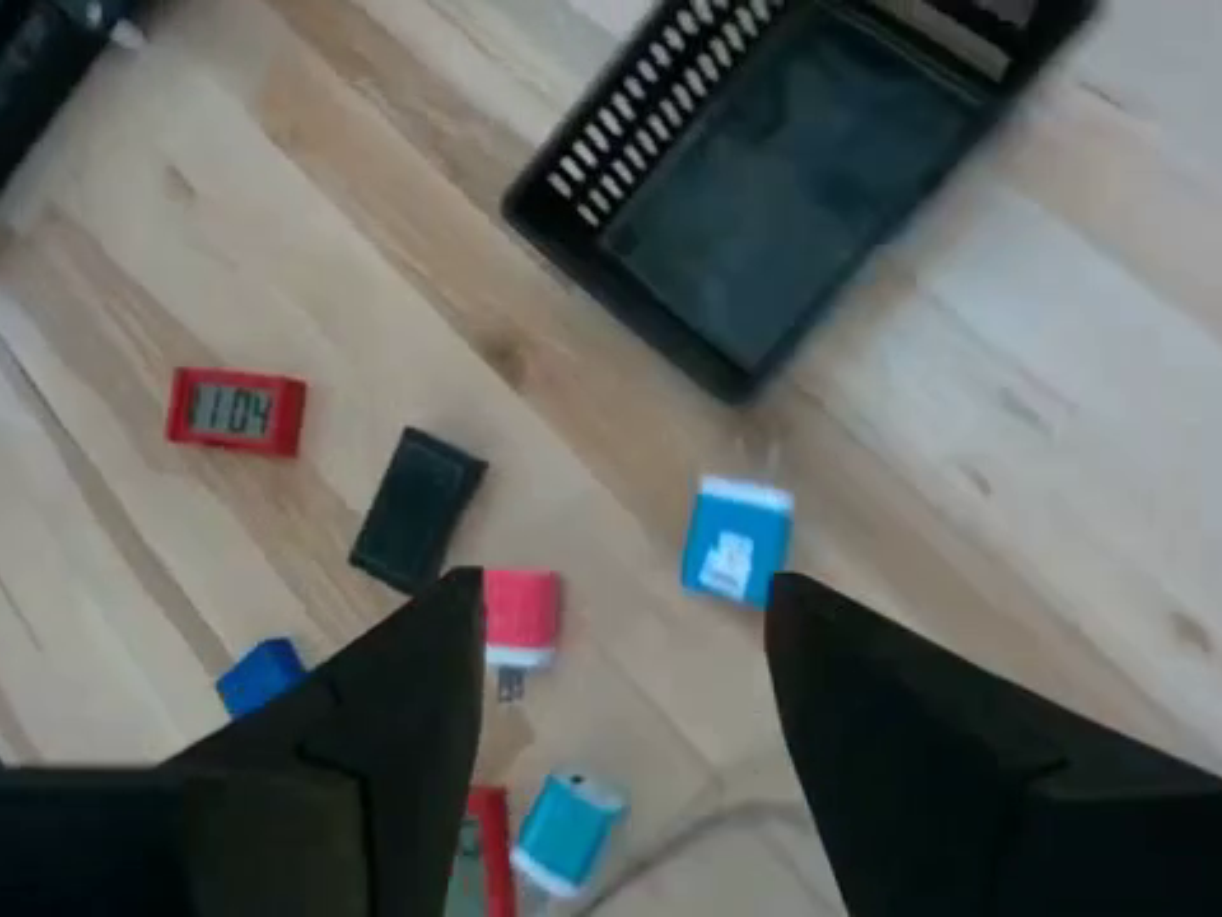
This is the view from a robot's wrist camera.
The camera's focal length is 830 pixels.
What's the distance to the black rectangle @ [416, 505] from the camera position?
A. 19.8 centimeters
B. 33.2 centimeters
B
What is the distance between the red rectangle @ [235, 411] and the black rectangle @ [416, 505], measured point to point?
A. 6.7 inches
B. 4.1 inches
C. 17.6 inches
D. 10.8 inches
B
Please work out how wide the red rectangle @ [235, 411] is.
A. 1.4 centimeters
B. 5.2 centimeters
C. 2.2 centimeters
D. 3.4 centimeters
D
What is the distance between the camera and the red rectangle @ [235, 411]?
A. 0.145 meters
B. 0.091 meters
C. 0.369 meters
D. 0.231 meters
C
